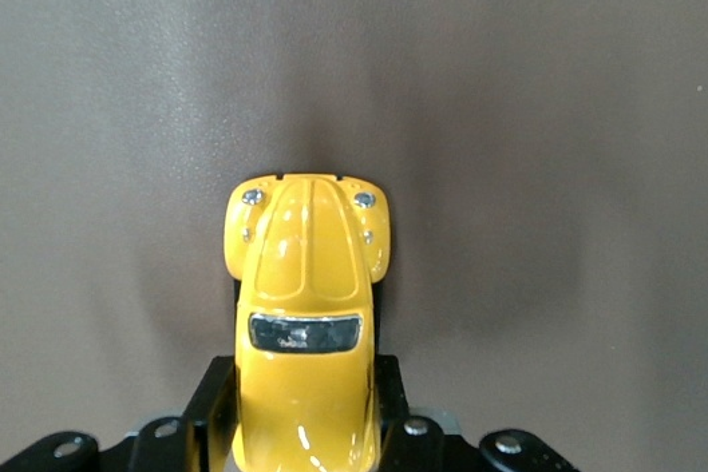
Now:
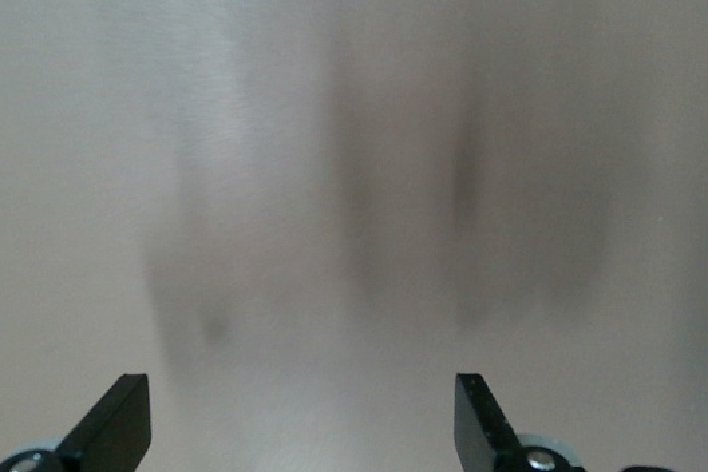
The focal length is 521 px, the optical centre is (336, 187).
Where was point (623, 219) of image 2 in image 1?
[584, 358]
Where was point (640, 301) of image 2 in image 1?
[608, 438]
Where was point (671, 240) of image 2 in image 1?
[636, 375]
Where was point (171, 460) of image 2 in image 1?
out of view
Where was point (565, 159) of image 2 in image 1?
[519, 301]
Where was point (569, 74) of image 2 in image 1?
[517, 215]
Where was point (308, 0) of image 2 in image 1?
[229, 153]
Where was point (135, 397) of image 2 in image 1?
on the gripper
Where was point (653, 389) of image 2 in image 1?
out of view
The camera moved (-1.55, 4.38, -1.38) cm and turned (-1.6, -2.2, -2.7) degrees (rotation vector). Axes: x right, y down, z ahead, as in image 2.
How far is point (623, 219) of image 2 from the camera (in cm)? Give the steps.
Match in image 1: (584, 358)
Lens distortion: small
With the camera's turn undone = (584, 358) rotated by (1.6, 2.2, 2.7) degrees = (598, 357)
Parallax in y = 357 − 219 = 138 px
Pixels from centre = 357 − 187 = 170 px
Depth = (focal length × move down − pixels from centre × move ahead) / parallax = (521 × 4.38 − 170 × (-1.38)) / 138 = (2281.98 − (-234.6)) / 138 = 2516.58 / 138 = 18.2 cm
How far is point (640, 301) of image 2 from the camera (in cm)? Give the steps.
Match in image 1: (608, 438)
Lens distortion: small
With the camera's turn undone = (608, 438) rotated by (1.6, 2.2, 2.7) degrees = (618, 438)
Parallax in y = 438 − 301 = 137 px
Pixels from centre = 438 − 187 = 251 px
Depth = (focal length × move down − pixels from centre × move ahead) / parallax = (521 × 4.38 − 251 × (-1.38)) / 137 = (2281.98 − (-346.38)) / 137 = 2628.36 / 137 = 19.2 cm
